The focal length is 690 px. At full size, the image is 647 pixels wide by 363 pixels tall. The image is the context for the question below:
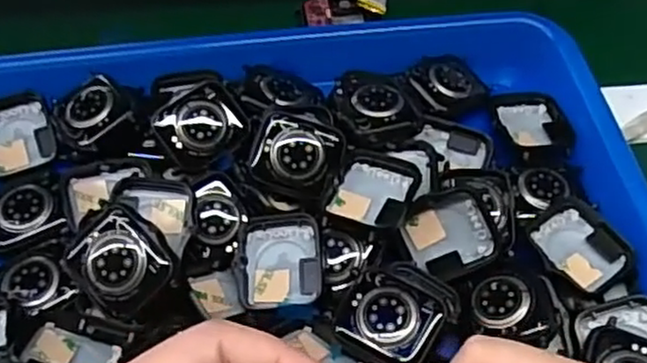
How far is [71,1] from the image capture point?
1144 millimetres

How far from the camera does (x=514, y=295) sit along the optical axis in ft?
0.925

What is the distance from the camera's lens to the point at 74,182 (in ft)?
1.049

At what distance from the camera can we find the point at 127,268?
0.270 meters

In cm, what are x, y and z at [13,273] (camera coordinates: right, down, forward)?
(-13.3, 4.0, 29.8)

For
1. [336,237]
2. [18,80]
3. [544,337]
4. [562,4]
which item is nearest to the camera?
[544,337]

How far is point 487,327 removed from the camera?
11.03 inches

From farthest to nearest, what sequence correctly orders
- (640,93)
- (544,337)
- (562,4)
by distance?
(562,4), (640,93), (544,337)

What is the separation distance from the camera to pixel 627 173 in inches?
12.68

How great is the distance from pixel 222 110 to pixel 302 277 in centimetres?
9.1

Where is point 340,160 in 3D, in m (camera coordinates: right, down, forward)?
(0.008, -0.009, 0.317)

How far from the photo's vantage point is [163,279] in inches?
10.68

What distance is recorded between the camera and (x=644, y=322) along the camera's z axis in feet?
0.932

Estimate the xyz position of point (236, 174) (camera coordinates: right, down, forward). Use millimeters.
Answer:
(-40, -3, 316)

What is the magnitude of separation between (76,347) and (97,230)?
0.049m

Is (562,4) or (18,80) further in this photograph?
(562,4)

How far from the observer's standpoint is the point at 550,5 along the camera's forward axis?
2192mm

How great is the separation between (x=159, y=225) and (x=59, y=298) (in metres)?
0.054

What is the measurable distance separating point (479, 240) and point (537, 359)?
91 millimetres

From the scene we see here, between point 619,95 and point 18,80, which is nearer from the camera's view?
point 18,80

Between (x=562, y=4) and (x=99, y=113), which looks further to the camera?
(x=562, y=4)

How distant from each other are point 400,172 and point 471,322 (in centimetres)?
7.3

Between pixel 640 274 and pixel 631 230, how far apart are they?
0.068 feet
